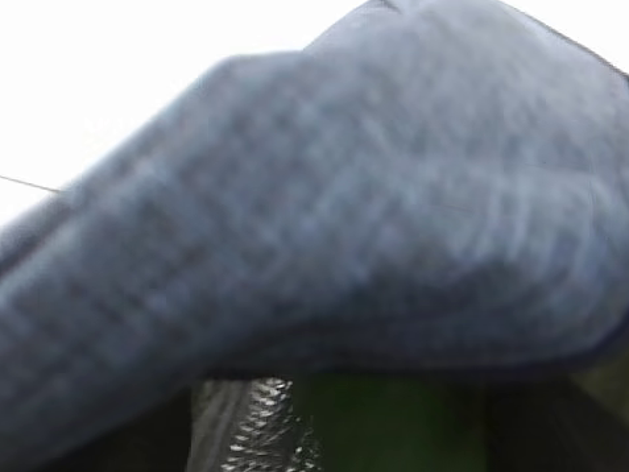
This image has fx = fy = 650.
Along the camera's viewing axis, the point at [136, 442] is 0.093 meters out.
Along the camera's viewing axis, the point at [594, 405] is 0.090 meters out.
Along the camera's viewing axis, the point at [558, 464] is 0.085 meters out.
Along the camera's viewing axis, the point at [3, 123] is 0.420 meters out.
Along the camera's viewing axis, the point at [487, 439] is 0.116 meters out.
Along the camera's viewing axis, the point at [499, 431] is 0.108 meters out.
